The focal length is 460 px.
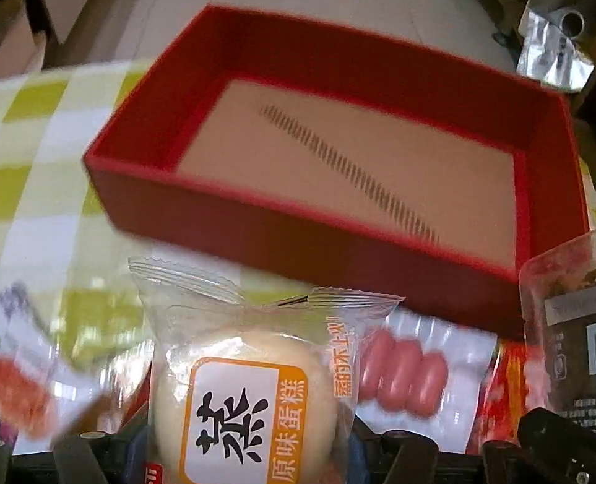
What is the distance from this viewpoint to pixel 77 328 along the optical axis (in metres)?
0.25

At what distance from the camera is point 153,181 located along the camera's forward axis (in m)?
0.23

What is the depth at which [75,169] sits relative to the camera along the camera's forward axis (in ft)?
1.02

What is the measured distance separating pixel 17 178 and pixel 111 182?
0.425 feet

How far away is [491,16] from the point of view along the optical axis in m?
1.05

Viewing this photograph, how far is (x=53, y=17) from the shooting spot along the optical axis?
626 millimetres

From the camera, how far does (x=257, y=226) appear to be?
236mm

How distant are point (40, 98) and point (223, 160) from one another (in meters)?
0.20

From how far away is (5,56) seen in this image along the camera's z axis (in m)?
0.52

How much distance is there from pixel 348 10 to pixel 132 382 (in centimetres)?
98.1

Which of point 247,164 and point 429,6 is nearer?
point 247,164

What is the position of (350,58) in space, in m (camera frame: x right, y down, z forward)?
(0.041, -0.138, 0.329)

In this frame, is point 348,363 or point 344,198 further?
point 344,198

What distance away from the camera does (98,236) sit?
281 mm

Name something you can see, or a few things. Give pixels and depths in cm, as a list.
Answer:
- white snack bag (8, 366): 18.3 cm
- wrapped steamed cake (243, 414): 11.4 cm
- open red box (552, 155): 29.2 cm
- sausage packet (405, 379): 23.0 cm

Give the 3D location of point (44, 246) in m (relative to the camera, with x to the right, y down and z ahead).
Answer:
(-0.166, -0.002, 0.275)

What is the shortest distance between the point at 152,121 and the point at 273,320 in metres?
0.21

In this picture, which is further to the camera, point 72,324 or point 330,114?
point 330,114
